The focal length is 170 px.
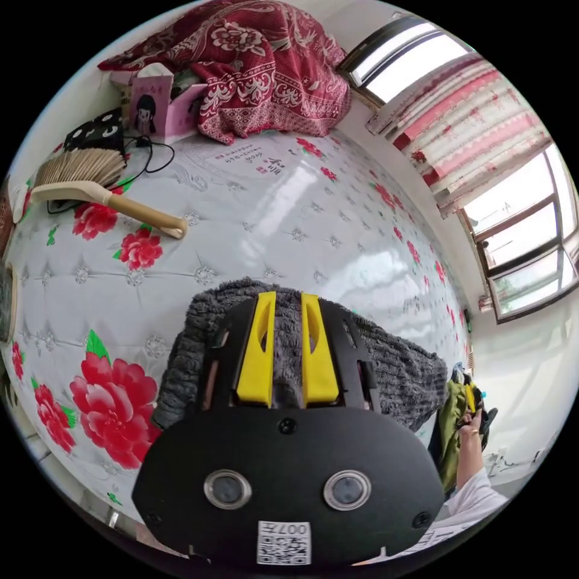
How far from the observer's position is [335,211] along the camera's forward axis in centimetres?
50.2

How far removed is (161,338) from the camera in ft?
0.66

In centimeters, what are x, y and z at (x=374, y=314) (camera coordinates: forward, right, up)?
(44.8, 23.2, -6.0)

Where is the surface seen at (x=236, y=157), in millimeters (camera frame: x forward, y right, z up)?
(374, -160, 386)

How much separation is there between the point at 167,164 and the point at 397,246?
2.921ft

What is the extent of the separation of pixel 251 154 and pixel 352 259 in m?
0.44

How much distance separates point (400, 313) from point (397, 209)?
0.72m

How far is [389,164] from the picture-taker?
3.134ft

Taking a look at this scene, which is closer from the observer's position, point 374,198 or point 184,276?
point 184,276

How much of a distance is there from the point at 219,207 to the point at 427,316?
931 millimetres

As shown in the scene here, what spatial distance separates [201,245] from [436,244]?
1.74 m

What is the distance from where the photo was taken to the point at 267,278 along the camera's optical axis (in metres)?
0.32

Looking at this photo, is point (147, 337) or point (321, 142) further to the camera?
point (321, 142)

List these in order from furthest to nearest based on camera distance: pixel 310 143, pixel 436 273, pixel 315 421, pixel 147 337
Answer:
1. pixel 436 273
2. pixel 310 143
3. pixel 147 337
4. pixel 315 421

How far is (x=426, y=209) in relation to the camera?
1.03 metres

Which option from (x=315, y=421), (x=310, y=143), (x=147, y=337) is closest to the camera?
(x=315, y=421)

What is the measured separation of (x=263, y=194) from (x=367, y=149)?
123.8 cm

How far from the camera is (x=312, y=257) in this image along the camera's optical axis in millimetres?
392

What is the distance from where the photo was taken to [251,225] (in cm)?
33.3

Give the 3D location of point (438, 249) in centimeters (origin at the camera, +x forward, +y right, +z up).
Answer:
(116.4, 132.6, 39.9)

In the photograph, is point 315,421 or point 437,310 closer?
point 315,421

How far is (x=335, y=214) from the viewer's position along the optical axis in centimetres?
49.8

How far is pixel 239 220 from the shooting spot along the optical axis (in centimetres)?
32.3
